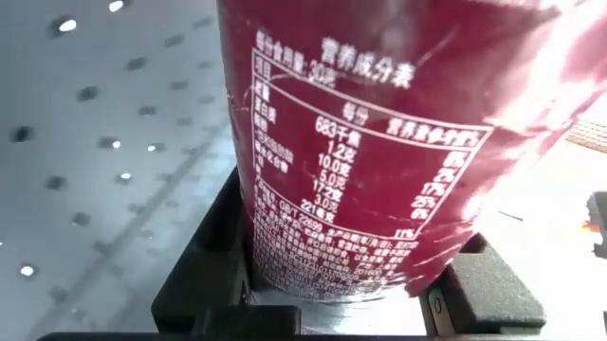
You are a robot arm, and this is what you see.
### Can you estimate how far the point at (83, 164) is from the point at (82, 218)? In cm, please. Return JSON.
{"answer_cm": 2.6}

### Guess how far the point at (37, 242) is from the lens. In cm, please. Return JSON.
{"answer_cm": 11.5}

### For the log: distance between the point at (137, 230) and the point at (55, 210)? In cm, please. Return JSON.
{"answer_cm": 5.7}

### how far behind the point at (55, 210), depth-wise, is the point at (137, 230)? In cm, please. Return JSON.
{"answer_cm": 5.4}

